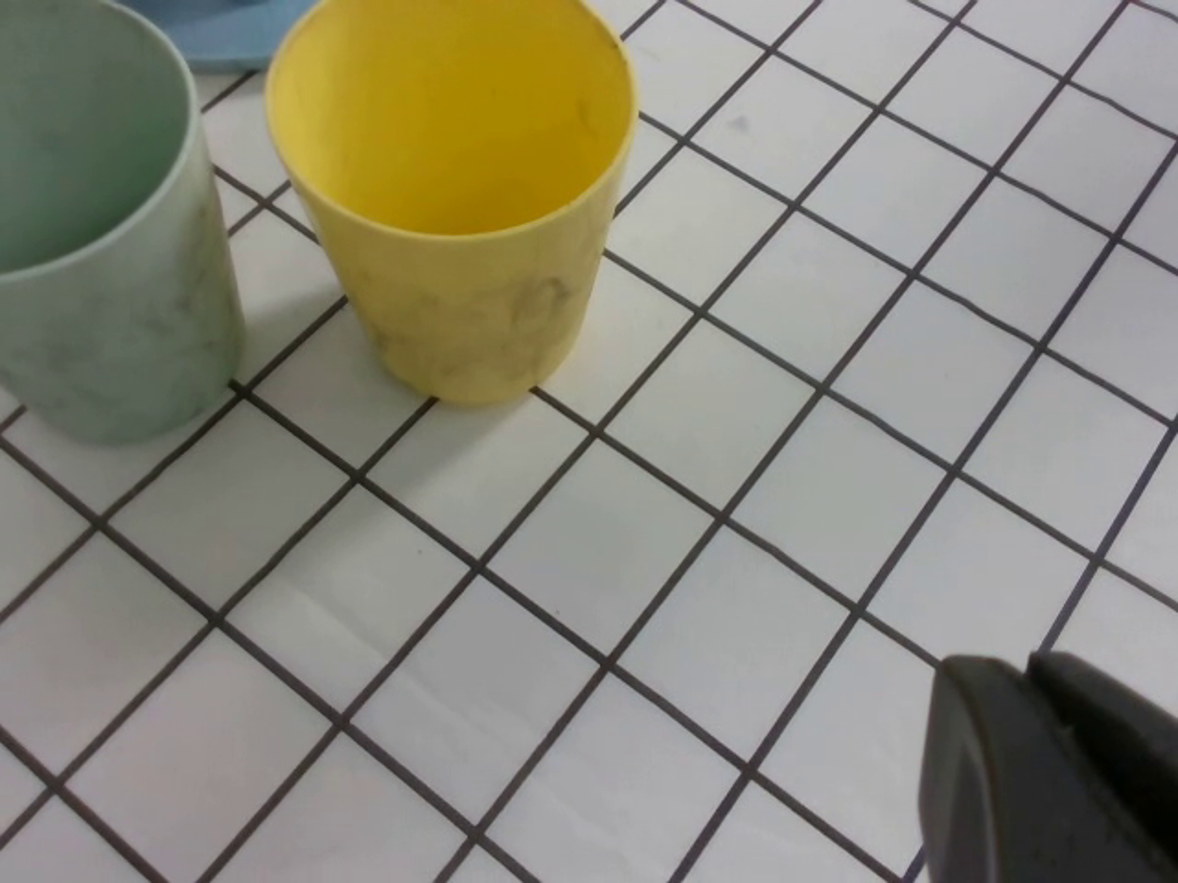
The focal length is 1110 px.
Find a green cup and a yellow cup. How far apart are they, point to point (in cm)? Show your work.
Green cup: pixel (120, 311), depth ≈ 23.4 cm
Yellow cup: pixel (451, 133), depth ≈ 28.6 cm
Difference across the image ≈ 8.2 cm
Depth difference = 28.6 - 23.4 = 5.2 cm
Total distance = sqrt(difference across the image^2 + depth difference^2) = sqrt(8.2^2 + 5.2^2) = 9.7 cm
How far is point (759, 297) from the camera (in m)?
0.32
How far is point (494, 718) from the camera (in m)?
0.26
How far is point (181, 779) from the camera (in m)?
0.25
